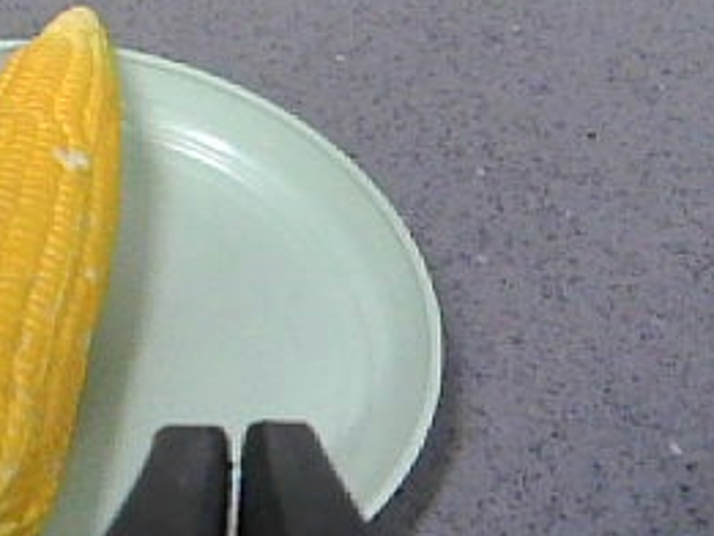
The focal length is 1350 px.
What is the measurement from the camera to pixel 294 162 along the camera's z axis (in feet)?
1.325

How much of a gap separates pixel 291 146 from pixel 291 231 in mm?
28

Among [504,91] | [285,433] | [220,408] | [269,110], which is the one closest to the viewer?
[285,433]

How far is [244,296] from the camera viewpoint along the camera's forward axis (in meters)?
0.377

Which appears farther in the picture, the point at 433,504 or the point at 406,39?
the point at 406,39

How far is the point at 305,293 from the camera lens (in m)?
0.382

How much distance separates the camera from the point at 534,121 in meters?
0.482

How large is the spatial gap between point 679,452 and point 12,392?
19.3cm

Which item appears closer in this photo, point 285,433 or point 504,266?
point 285,433

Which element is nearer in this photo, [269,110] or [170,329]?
[170,329]

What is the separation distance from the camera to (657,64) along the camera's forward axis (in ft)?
1.725

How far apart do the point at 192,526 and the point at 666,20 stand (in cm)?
48.7

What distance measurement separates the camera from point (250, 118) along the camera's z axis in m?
0.409

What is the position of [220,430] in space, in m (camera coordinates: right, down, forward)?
(-0.012, 0.014, 0.120)

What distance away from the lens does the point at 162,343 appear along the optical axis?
359 mm

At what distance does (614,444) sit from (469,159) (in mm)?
117

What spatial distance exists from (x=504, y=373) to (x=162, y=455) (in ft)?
0.949

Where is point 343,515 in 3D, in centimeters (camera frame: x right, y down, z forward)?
(-0.1, 1.8, 10.0)

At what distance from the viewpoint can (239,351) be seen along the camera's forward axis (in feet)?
1.191

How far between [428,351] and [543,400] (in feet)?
0.158

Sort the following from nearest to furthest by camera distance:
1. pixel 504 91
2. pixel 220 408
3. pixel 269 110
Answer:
1. pixel 220 408
2. pixel 269 110
3. pixel 504 91

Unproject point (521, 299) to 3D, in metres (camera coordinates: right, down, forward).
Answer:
(0.049, 0.009, 0.415)

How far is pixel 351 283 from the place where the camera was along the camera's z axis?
1.254 ft
